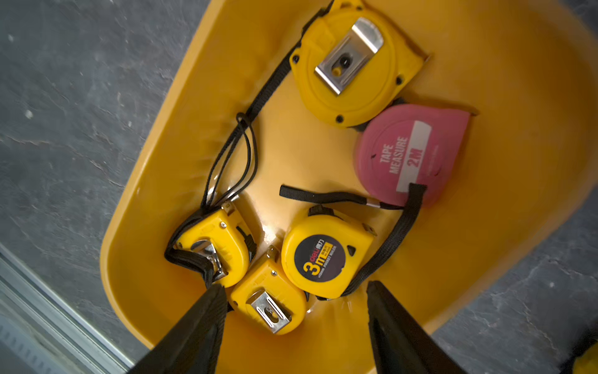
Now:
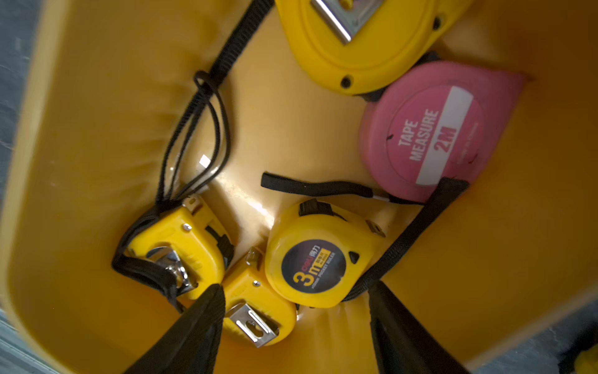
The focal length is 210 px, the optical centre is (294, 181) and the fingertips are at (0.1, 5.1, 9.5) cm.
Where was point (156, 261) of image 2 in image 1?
[198, 252]
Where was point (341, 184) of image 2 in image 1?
[341, 194]
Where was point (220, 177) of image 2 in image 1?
[248, 188]
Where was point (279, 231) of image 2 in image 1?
[292, 229]
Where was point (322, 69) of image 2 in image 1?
[322, 111]
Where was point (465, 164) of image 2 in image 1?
[433, 175]
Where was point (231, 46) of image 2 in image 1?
[262, 95]
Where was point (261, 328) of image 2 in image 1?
[277, 314]
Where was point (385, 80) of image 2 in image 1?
[366, 117]
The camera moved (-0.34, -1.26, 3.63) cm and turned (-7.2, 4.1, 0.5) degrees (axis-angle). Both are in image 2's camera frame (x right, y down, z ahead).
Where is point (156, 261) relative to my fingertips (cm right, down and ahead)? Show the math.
In image 1: (198, 252)
Lens distortion: small
With the camera's turn undone = (198, 252) rotated by (7.2, -4.1, -0.5) degrees = (183, 226)
Parallax in y = 226 - 261 = -35 px
Pixels from centre = 226 - 181 = 45 px
Depth = (focal length * move down - pixels from centre * move ahead) / parallax = (210 * (-1.26) - 45 * 3.63) / (-35) = (-264.6 - 163.35) / (-35) = -427.95 / (-35) = 12.2 cm
Right of the camera: about -8.0 cm
Down from the camera: about 4.4 cm
From the fingertips = (right, down, depth) - fingertips = (-8.0, 4.4, 12.2) - (0.1, 5.1, 9.5) = (-8.1, -0.7, 2.7) cm
Between the fingers? no
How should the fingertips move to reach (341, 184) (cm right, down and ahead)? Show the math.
In image 1: (341, 194)
Lens distortion: small
With the camera's turn undone = (341, 194) rotated by (7.2, -4.1, -0.5) degrees = (325, 167)
Parallax in y = 167 - 184 = -17 px
Pixels from centre = 167 - 181 = -14 px
Depth = (focal length * move down - pixels from centre * move ahead) / parallax = (210 * (-1.26) - (-14) * 3.63) / (-17) = (-264.6 - (-50.82)) / (-17) = -213.78 / (-17) = 12.6 cm
Right of the camera = (x - centre x) * depth / focal length = (341 - 294) * 12.6 / 210 = 2.8 cm
Down from the camera = (y - centre y) * depth / focal length = (184 - 181) * 12.6 / 210 = 0.2 cm
From the fingertips = (right, down, depth) - fingertips = (2.8, 0.2, 12.6) - (0.1, 5.1, 9.5) = (2.7, -4.9, 3.1) cm
Between the fingers? no
